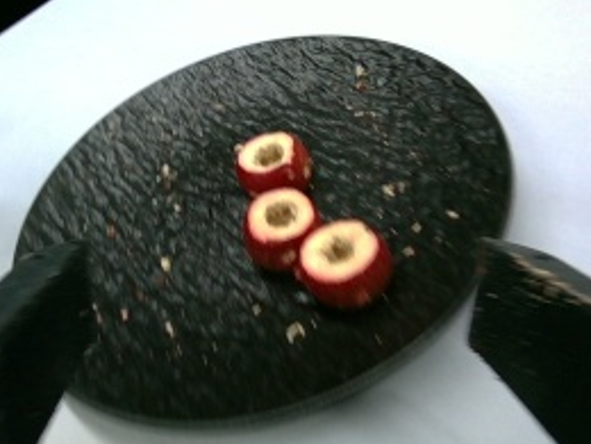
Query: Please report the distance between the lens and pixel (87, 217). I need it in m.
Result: Roughly 0.227 meters
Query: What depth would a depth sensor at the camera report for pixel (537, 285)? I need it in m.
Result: Roughly 0.079 meters
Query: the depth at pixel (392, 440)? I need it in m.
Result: Roughly 0.153 meters
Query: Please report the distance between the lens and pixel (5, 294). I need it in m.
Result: Roughly 0.071 meters
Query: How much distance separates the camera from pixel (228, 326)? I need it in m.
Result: Roughly 0.176 meters
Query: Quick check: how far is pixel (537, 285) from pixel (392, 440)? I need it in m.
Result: Roughly 0.093 meters
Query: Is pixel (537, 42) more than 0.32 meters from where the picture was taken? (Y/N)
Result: N
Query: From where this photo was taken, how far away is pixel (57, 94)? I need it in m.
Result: Roughly 0.347 meters
